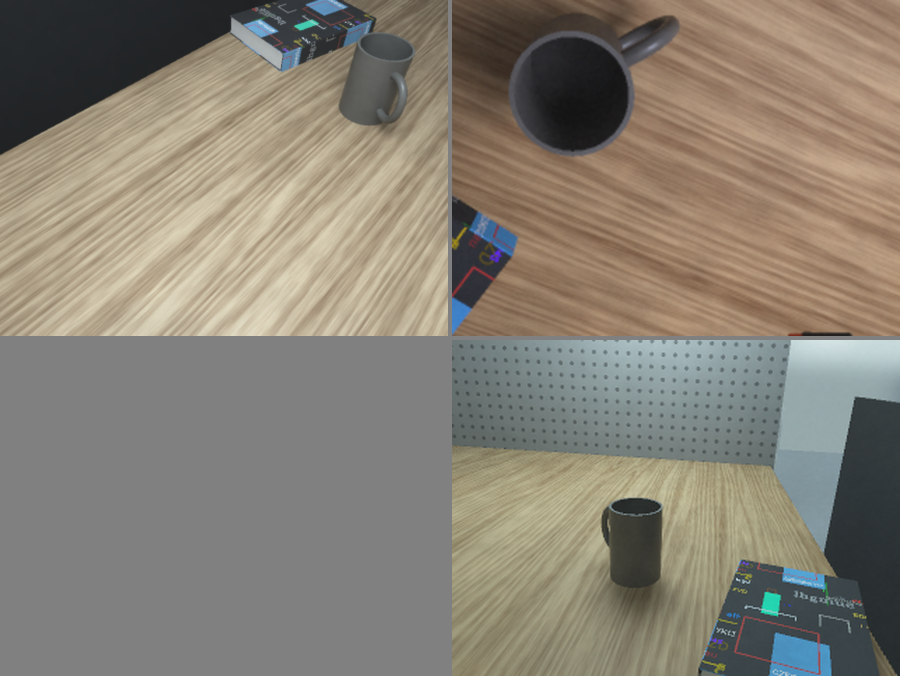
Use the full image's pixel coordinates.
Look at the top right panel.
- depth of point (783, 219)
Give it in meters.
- 0.487 meters.
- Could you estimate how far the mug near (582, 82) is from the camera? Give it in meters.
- Maybe 0.431 meters.
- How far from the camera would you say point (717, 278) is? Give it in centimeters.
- About 49.7 centimeters from the camera.
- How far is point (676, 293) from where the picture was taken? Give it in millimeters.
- It's roughly 497 millimeters from the lens.
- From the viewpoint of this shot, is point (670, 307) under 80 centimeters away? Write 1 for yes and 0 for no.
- 1
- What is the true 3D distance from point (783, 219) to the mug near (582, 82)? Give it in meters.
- About 0.186 meters apart.
